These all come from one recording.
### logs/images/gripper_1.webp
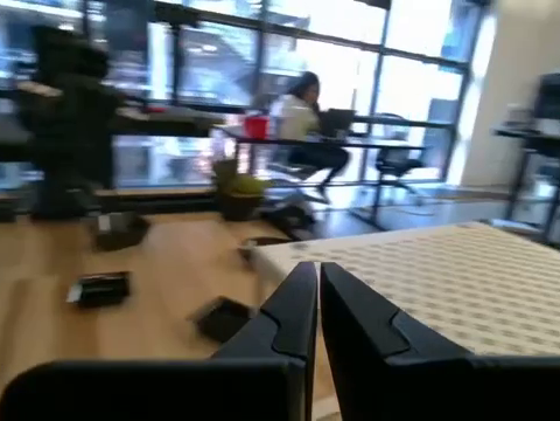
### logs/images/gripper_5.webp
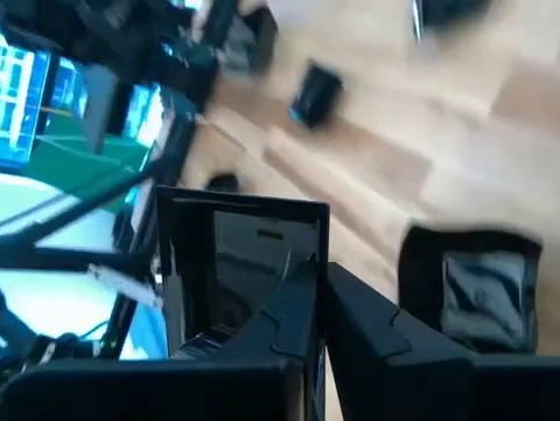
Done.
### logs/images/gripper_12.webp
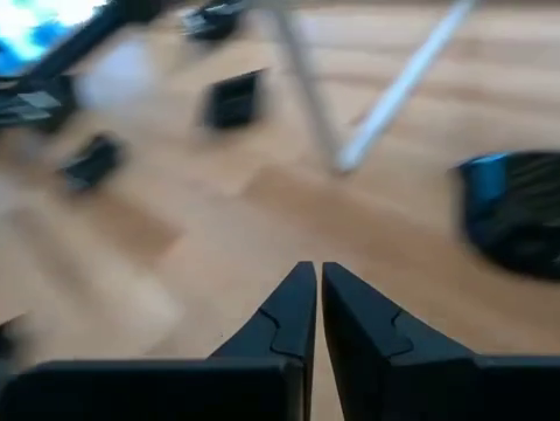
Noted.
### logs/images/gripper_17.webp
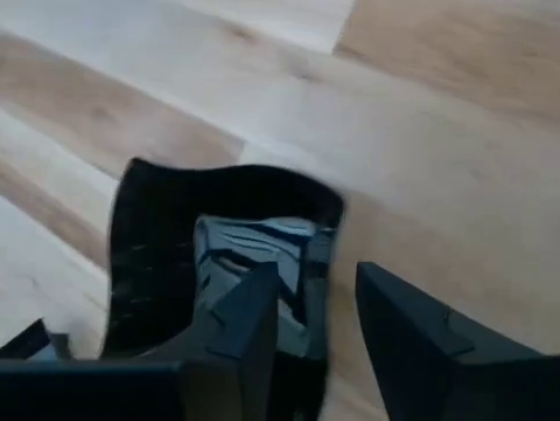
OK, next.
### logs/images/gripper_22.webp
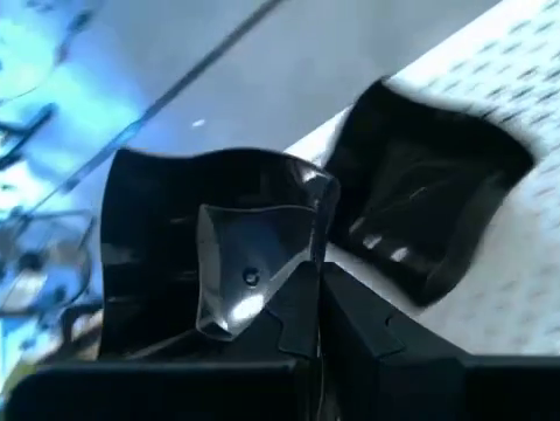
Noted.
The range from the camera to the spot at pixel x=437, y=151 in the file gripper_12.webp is 24 cm.
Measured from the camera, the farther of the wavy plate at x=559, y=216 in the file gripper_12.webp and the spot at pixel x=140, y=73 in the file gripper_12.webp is the spot at pixel x=140, y=73 in the file gripper_12.webp.
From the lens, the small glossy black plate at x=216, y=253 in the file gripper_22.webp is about 14 cm away.
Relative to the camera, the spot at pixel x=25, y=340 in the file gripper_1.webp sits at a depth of 36 cm.
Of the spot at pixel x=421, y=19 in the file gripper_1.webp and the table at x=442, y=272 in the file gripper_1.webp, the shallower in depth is the table at x=442, y=272 in the file gripper_1.webp.
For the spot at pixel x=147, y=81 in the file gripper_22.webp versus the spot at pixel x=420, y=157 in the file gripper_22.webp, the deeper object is the spot at pixel x=147, y=81 in the file gripper_22.webp.
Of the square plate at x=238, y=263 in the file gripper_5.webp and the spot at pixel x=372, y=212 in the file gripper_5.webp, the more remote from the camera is the spot at pixel x=372, y=212 in the file gripper_5.webp.
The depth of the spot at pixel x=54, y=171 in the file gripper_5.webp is 321 cm.
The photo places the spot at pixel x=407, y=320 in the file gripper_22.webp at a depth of 7 cm.
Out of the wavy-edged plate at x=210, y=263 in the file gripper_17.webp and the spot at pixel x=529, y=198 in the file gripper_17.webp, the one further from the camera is the wavy-edged plate at x=210, y=263 in the file gripper_17.webp.
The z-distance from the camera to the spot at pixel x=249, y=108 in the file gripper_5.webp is 53 cm.
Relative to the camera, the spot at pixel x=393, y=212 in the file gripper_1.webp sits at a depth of 380 cm.
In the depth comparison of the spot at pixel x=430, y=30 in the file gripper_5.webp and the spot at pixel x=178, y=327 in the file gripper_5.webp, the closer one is the spot at pixel x=178, y=327 in the file gripper_5.webp.
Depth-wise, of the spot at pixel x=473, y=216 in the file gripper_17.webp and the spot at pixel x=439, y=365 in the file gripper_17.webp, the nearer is the spot at pixel x=439, y=365 in the file gripper_17.webp.
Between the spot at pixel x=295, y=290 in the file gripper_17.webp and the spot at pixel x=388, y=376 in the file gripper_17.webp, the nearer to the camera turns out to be the spot at pixel x=388, y=376 in the file gripper_17.webp.
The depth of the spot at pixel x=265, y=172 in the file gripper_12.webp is 29 cm.
